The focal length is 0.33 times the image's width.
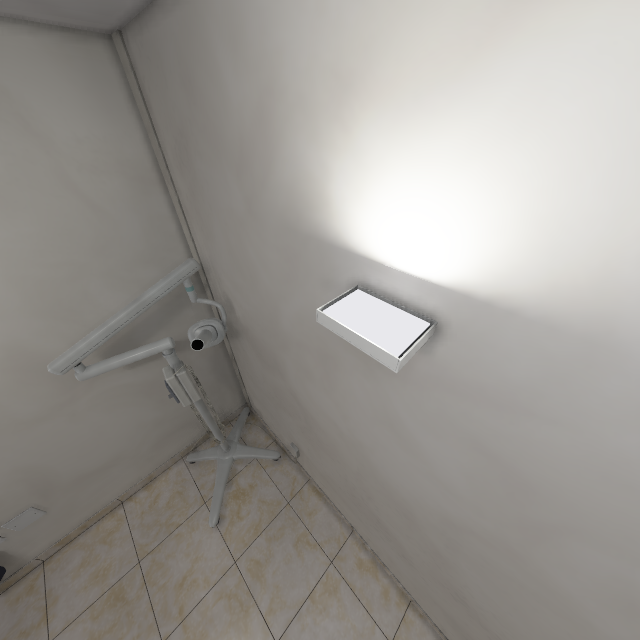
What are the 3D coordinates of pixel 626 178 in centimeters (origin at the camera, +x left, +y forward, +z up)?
(-31.0, 24.0, 14.3)

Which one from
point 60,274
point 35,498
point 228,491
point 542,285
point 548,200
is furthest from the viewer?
point 228,491

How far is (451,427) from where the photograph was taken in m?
0.568

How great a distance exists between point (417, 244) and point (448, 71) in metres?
0.217

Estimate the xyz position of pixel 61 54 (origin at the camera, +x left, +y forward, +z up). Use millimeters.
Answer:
(892, 818, 916)

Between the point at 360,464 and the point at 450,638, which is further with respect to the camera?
the point at 450,638

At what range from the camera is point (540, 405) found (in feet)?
1.310

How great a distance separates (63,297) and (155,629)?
6.423ft

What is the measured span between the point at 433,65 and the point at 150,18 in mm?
907

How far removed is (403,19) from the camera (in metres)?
0.303

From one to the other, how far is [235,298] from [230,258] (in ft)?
0.847

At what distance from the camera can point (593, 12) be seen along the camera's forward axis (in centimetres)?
21.3

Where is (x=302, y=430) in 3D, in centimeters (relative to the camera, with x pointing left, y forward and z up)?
(11.0, 148.7, -69.3)

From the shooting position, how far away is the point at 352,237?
52.0cm

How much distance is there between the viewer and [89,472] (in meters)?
1.575

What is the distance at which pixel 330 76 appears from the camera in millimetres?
399

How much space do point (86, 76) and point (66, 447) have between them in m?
1.849

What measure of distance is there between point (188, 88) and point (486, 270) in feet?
3.107

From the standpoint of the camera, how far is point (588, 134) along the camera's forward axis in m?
0.244

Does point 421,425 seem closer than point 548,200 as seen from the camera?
No

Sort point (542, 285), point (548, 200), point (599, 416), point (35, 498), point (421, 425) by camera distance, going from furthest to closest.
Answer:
point (35, 498) → point (421, 425) → point (599, 416) → point (542, 285) → point (548, 200)

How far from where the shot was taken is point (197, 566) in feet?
5.217

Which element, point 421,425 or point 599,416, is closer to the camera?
point 599,416
